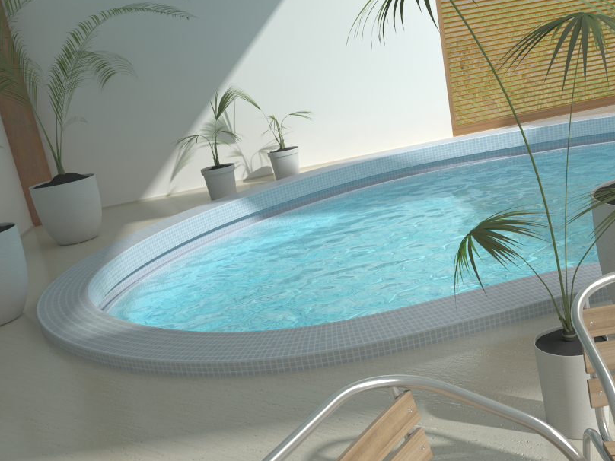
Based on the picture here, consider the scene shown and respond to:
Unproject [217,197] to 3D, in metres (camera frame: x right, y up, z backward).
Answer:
(-1.08, 0.40, -8.17)

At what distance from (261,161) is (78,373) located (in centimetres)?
579

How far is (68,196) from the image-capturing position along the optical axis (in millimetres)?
6902

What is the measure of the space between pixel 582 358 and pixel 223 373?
1758 millimetres

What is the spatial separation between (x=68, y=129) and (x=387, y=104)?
4188 mm

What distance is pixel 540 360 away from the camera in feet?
7.47

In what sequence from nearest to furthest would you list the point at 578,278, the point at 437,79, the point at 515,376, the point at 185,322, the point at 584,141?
1. the point at 515,376
2. the point at 578,278
3. the point at 185,322
4. the point at 584,141
5. the point at 437,79

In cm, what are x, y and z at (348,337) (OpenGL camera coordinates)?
(20, -52, -329)

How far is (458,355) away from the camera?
10.0 ft

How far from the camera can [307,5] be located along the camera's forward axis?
29.0ft

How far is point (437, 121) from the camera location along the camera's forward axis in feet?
30.9

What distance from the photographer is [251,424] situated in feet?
9.24

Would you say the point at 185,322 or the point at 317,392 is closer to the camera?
the point at 317,392

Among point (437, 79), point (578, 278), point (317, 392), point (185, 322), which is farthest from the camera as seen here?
point (437, 79)

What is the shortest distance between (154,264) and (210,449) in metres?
4.11

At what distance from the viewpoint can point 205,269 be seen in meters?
6.22

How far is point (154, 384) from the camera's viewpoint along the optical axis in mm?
3381

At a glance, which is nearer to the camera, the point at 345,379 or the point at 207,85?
the point at 345,379

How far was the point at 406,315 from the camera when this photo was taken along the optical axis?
11.2ft

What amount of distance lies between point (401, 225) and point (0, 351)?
11.9 feet

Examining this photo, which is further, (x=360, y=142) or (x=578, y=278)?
(x=360, y=142)

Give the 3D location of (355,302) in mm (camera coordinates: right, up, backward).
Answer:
(337, -501, -4684)

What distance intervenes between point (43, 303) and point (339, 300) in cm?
209
